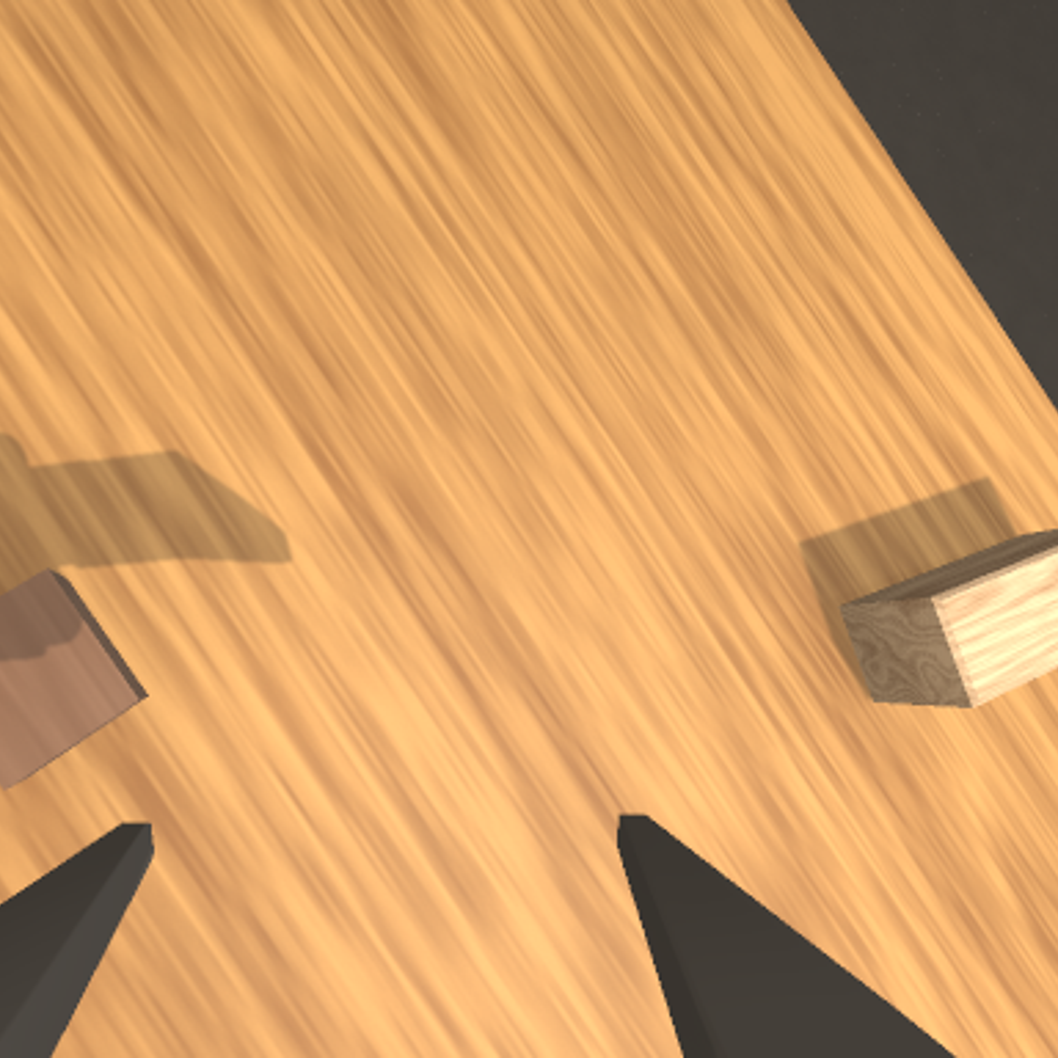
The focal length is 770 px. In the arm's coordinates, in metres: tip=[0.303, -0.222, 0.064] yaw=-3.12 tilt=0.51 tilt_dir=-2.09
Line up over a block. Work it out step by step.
Block: at (28, 676)
Where the gripper would land: (319, 762)
Error right in the picture ≈ -0.063 m
Error up in the picture ≈ 0.023 m
Picture right, in the arm's axes = (cos(yaw), sin(yaw)) = (cos(-3.12), sin(-3.12)) = (-1.000, -0.022)
Picture up, in the arm's axes = (-sin(yaw), cos(yaw)) = (0.022, -1.000)
Move = error right × picture right + error up × picture up = -0.063 × (-1.000, -0.022) + 0.023 × (0.022, -1.000) = (0.064, -0.022) m
Target = tip + move = (0.303, -0.222) + (0.064, -0.022) = (0.367, -0.244) m
Length of the move = √(0.064² + (-0.022)²) = 0.068 m
Lined up to begin with (within 0.02 m)? 0.068 ≥ 0.02, so no
